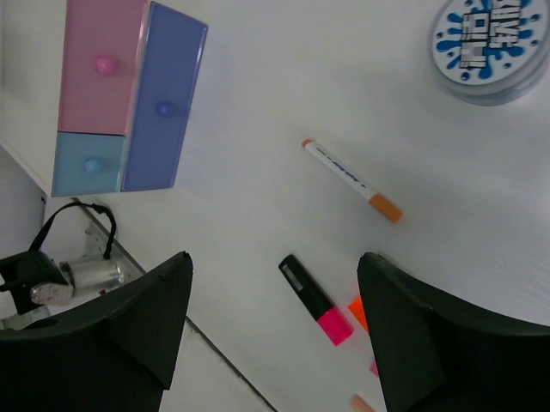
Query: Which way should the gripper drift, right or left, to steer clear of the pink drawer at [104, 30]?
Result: right
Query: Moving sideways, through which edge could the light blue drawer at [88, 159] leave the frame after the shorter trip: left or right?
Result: left
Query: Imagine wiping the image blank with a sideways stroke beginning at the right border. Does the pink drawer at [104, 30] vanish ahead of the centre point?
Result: no
